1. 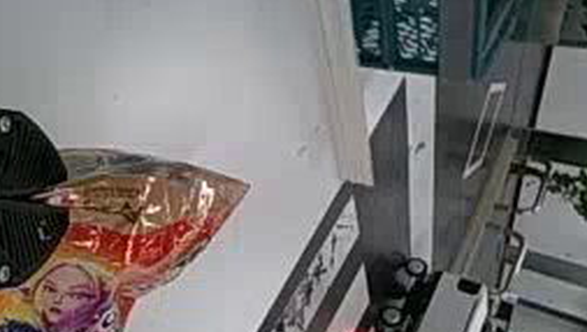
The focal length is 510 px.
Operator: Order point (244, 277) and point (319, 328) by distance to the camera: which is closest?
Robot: point (244, 277)
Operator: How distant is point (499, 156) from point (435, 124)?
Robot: 13.0 feet
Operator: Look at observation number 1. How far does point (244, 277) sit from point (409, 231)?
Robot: 13.3 feet
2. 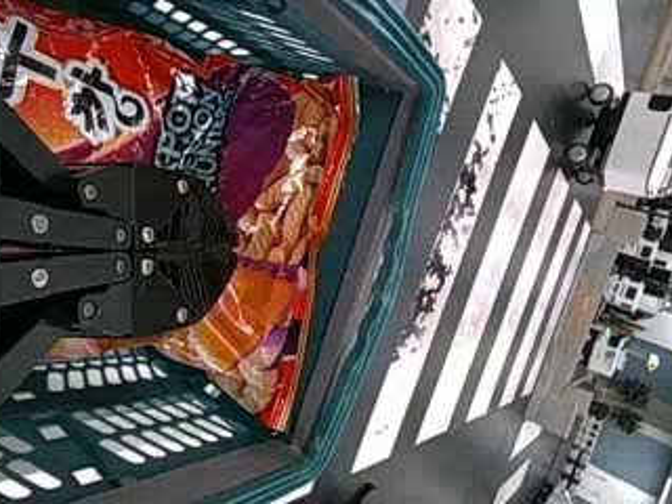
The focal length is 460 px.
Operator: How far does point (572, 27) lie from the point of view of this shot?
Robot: 8.8 feet
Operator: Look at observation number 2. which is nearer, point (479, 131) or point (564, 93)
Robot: point (479, 131)
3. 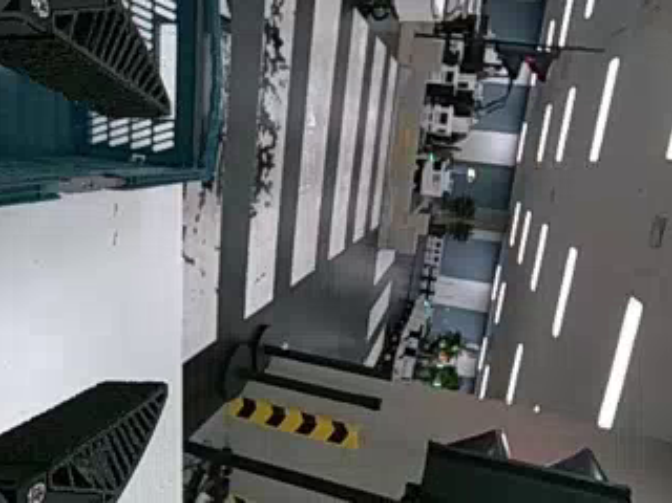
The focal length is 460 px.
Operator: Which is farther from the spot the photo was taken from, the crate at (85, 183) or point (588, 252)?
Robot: point (588, 252)
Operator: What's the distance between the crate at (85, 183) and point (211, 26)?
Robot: 0.7 feet
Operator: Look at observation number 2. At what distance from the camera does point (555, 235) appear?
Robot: 13.4 feet
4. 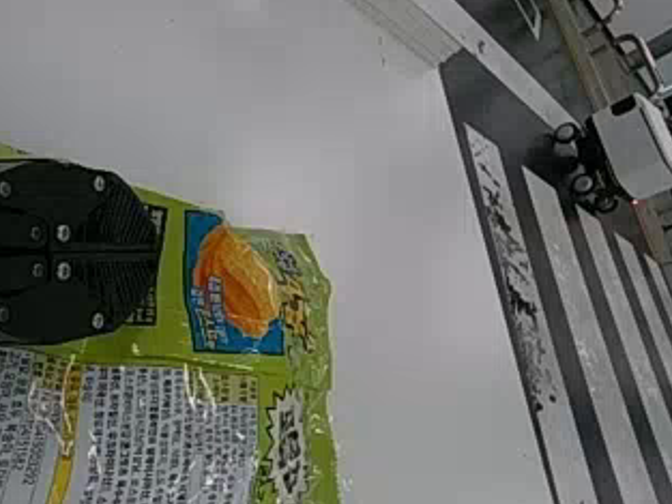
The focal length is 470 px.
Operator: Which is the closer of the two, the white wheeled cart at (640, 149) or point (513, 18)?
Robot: the white wheeled cart at (640, 149)
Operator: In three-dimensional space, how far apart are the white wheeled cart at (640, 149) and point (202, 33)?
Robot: 13.8 feet
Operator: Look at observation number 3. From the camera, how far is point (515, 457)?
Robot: 8.1 feet
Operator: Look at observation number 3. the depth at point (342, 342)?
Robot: 18.0 feet
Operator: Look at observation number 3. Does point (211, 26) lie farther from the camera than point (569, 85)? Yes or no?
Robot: no
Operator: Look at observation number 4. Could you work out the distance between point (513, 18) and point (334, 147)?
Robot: 17.8 feet
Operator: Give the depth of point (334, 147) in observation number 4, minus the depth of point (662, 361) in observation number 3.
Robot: -9.1 feet
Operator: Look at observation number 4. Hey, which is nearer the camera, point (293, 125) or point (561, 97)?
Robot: point (293, 125)
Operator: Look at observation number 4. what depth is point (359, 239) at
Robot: 1.3 feet
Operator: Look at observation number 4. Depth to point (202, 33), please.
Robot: 1.2 feet
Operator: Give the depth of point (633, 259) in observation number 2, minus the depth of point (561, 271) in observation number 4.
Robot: 14.1 feet
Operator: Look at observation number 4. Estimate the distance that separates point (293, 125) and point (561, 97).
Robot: 18.1 feet
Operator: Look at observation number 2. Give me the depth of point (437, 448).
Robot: 10.8 feet
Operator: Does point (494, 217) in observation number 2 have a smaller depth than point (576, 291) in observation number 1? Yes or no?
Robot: yes
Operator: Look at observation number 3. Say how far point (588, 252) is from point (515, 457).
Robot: 12.1 feet
